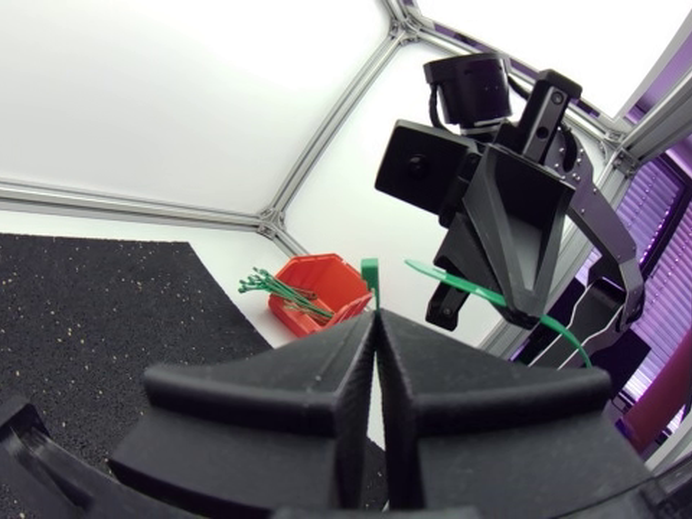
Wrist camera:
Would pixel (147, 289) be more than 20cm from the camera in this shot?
yes

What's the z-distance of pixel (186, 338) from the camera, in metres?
approx. 0.429m

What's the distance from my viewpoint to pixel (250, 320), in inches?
approx. 22.9in

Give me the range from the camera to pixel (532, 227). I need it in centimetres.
approx. 12.9cm

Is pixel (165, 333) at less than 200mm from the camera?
no

